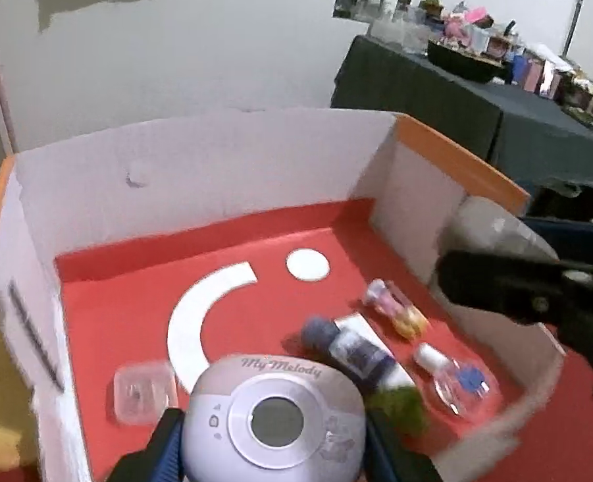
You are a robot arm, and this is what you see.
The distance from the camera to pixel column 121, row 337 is 22.9 cm.
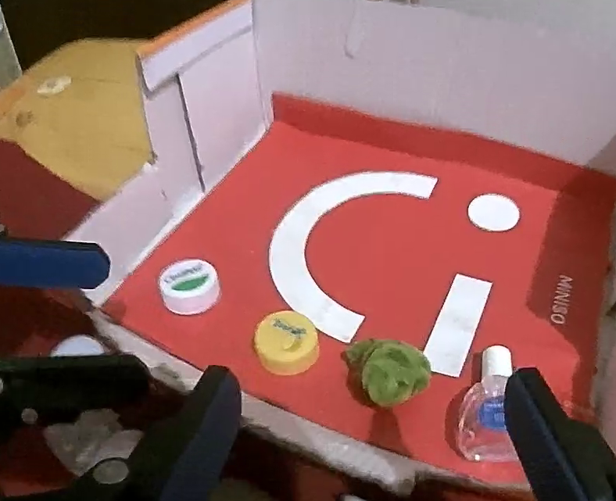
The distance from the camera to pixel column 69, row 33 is 110.8 cm.
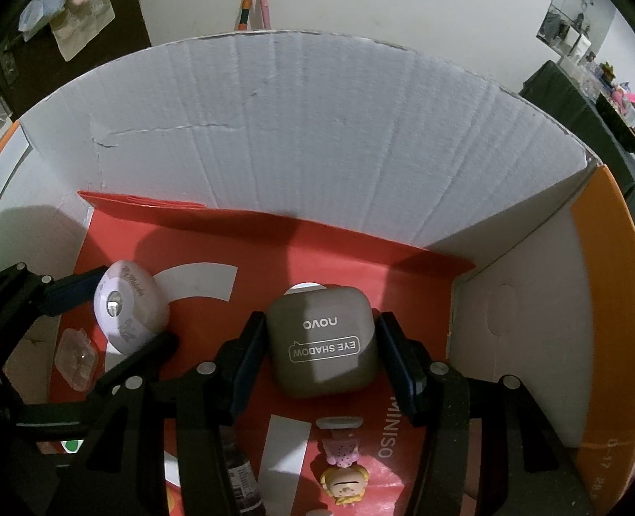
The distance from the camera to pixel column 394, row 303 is 12.3 cm.
